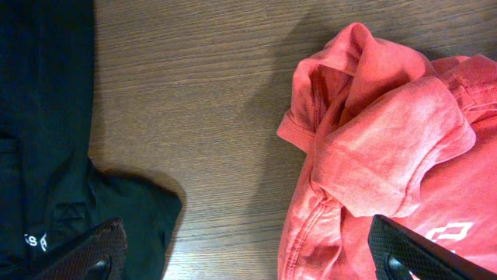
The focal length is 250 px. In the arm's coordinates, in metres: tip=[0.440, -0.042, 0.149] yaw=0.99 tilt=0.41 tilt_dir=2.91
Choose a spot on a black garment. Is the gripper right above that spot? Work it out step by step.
Black garment: pixel (59, 198)
Spot straight below the gripper: (271, 162)
Error right in the picture: about -0.219 m
Error up in the picture: about -0.041 m
Picture right, in the arm's axes = (cos(yaw), sin(yaw)) = (cos(0.99), sin(0.99)) = (0.549, 0.836)
Picture up, in the arm's axes = (-sin(yaw), cos(yaw)) = (-0.836, 0.549)
Move = error right * picture right + error up * picture up = -0.219 * (0.549, 0.836) + (-0.041) * (-0.836, 0.549) = (-0.086, -0.206) m
Goal = tip + move = (0.440, -0.042) + (-0.086, -0.206) = (0.354, -0.248) m
Distance to move = sqrt((-0.086)^2 + (-0.206)^2) = 0.223 m
Lined up (within 0.02 m)? 0.223 >= 0.02, so no
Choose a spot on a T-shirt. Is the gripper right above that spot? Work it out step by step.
T-shirt: pixel (390, 115)
Spot straight below the gripper: (271, 162)
Error right in the picture: about 0.084 m
Error up in the picture: about 0.045 m
Picture right, in the arm's axes = (cos(yaw), sin(yaw)) = (cos(0.99), sin(0.99)) = (0.549, 0.836)
Picture up, in the arm's axes = (-sin(yaw), cos(yaw)) = (-0.836, 0.549)
Move = error right * picture right + error up * picture up = 0.084 * (0.549, 0.836) + 0.045 * (-0.836, 0.549) = (0.008, 0.095) m
Goal = tip + move = (0.440, -0.042) + (0.008, 0.095) = (0.448, 0.053) m
Distance to move = sqrt(0.008^2 + 0.095^2) = 0.095 m
Lined up (within 0.02 m)? 0.095 >= 0.02, so no
